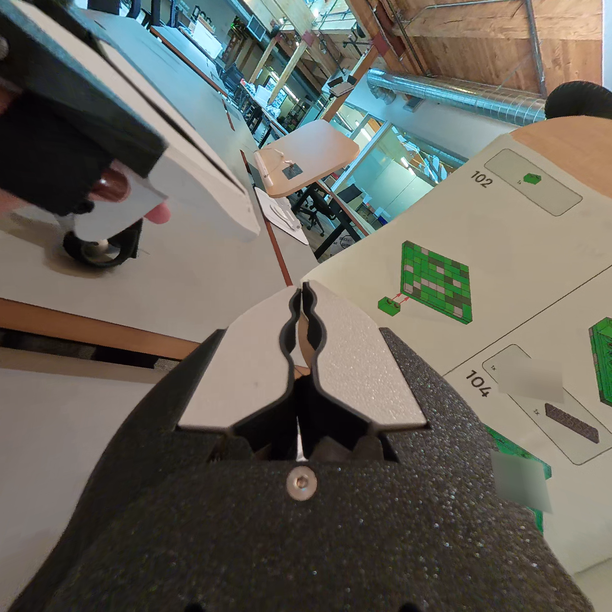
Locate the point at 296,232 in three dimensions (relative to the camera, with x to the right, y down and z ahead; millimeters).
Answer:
(-30, -224, 784)

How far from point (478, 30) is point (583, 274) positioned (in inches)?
195.10

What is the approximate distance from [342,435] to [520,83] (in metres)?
5.777

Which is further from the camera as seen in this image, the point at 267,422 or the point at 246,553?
the point at 267,422

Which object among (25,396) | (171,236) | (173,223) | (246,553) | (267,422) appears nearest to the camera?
(246,553)

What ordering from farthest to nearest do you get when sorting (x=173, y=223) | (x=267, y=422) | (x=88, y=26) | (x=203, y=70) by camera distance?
1. (x=203, y=70)
2. (x=173, y=223)
3. (x=88, y=26)
4. (x=267, y=422)

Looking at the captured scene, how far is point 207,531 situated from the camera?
4.4 cm

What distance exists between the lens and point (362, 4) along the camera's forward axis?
433.2 centimetres

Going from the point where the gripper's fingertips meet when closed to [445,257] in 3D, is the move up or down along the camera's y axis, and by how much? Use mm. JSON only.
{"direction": "up", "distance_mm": 20}

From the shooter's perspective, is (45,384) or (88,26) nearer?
(88,26)

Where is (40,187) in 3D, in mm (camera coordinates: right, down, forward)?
(-82, -36, 79)

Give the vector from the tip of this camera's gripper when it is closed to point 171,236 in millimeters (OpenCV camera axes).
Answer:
(-184, -86, 208)

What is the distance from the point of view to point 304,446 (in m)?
0.223

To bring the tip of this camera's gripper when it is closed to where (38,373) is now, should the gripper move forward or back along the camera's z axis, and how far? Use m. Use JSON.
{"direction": "forward", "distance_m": 0.057}

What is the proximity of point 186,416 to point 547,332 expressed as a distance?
0.537 feet

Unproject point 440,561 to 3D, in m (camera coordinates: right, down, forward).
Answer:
(0.021, 0.040, 0.041)

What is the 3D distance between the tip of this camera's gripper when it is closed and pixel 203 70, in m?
3.649

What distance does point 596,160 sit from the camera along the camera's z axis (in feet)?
0.474

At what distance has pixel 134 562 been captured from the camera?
0.133 ft

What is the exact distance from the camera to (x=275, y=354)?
84mm

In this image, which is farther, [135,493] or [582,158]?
[582,158]

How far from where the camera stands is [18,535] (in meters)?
0.148

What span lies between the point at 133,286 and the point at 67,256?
0.178ft

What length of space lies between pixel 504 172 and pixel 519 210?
30 millimetres

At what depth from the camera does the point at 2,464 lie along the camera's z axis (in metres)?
0.160

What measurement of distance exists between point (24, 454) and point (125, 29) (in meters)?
1.786

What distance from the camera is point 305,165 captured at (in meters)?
0.628
